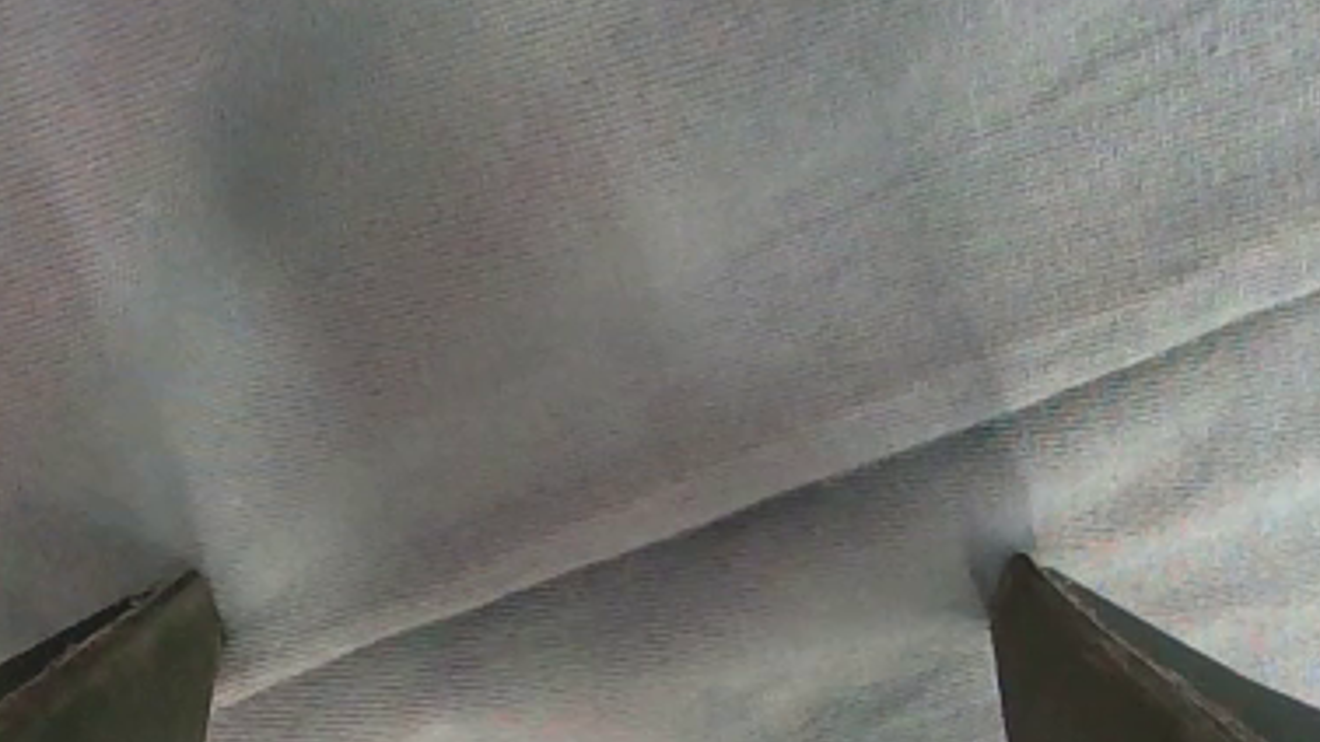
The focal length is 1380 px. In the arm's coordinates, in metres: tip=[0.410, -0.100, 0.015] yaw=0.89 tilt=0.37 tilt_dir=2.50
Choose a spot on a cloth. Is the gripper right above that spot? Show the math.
Cloth: at (533, 131)
Where the gripper would land: (597, 566)
Gap right in the picture ≈ -0.005 m
Gap up in the picture ≈ 0.051 m
Picture right, in the arm's axes = (cos(yaw), sin(yaw)) = (cos(0.89), sin(0.89)) = (0.629, 0.777)
Picture up, in the arm's axes = (-sin(yaw), cos(yaw)) = (-0.777, 0.629)
Move = gap right * picture right + gap up * picture up = -0.005 * (0.629, 0.777) + 0.051 * (-0.777, 0.629) = (-0.043, 0.028) m
Target = tip + move = (0.410, -0.100) + (-0.043, 0.028) = (0.367, -0.072) m
Distance to move = sqrt((-0.043)^2 + 0.028^2) = 0.051 m
Lined up (within 0.02 m)? 0.051 >= 0.02, so no
